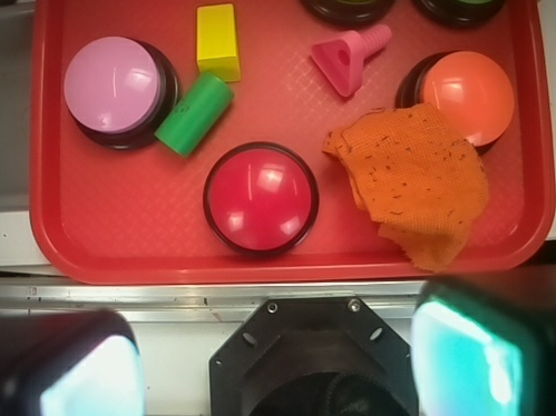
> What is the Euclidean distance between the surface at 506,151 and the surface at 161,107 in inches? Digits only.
10.9
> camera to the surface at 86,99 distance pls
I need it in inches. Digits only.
10.1
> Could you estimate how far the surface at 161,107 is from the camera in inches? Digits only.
10.4
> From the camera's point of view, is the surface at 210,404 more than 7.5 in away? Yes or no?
Yes
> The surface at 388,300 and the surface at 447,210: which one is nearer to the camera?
surface at 447,210
